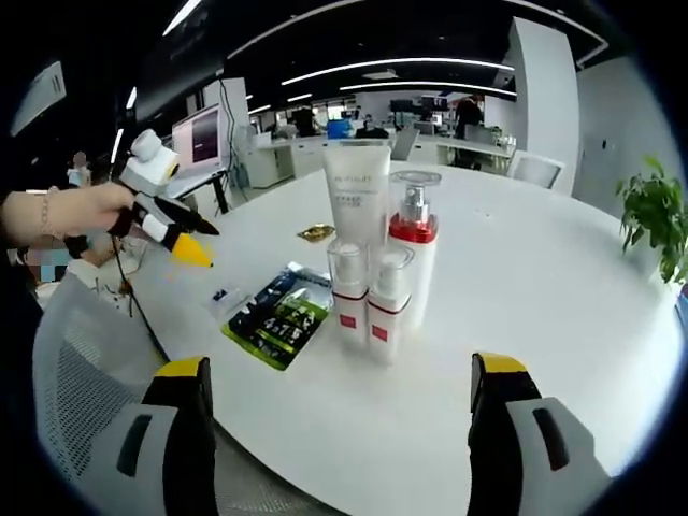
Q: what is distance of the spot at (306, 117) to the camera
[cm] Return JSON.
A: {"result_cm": 384.1}
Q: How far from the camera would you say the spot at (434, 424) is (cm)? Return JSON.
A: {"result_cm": 14.6}
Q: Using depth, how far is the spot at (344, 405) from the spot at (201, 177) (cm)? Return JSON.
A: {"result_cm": 73.3}
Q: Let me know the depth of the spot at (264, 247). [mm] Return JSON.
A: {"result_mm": 434}
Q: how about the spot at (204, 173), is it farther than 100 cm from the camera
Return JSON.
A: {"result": false}
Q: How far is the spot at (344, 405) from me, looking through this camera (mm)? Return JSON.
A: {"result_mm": 175}
